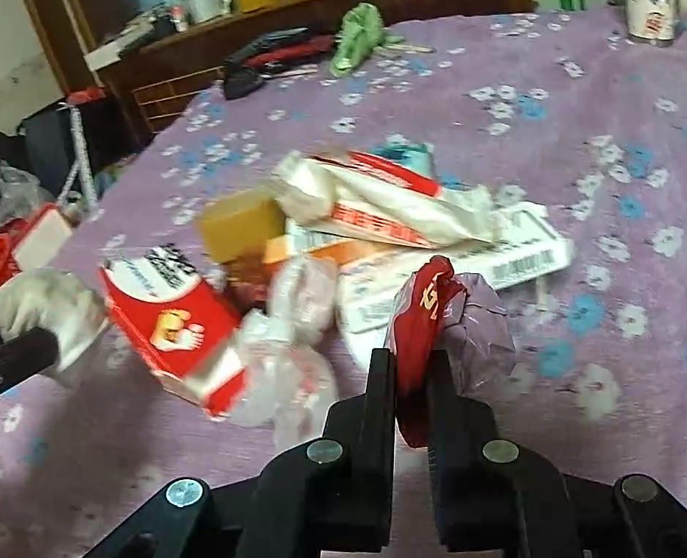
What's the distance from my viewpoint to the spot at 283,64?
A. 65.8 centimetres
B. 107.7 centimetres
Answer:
A
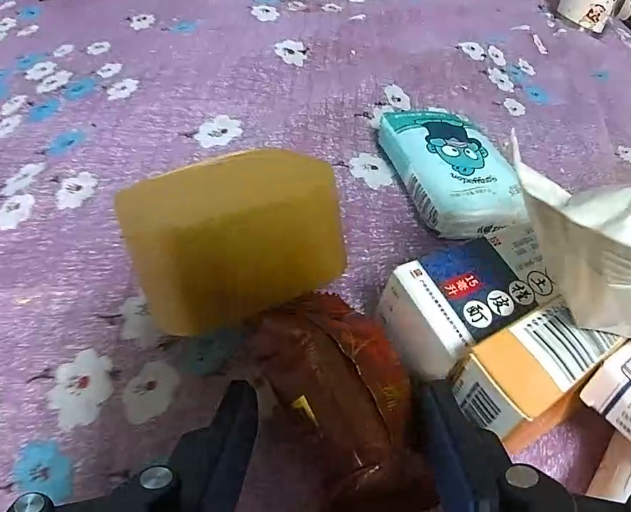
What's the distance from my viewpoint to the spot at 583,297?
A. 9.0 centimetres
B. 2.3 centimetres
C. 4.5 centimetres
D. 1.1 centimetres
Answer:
A
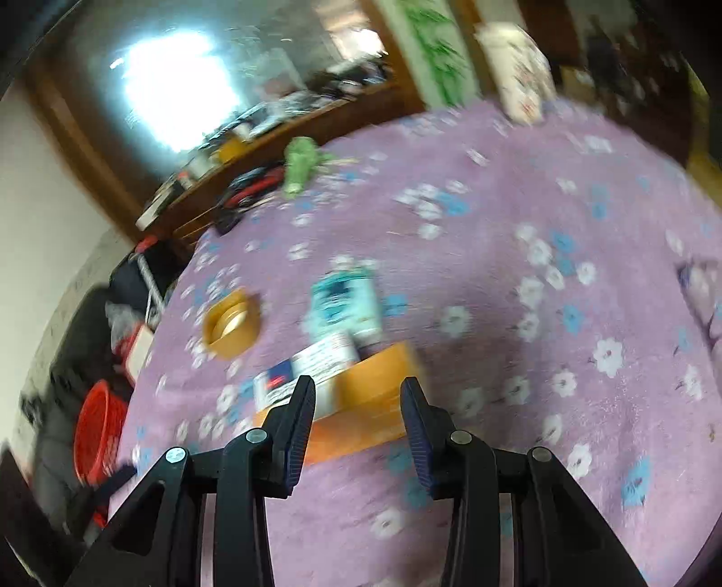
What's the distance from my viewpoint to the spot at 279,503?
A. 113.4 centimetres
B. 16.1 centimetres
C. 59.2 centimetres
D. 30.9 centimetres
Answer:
B
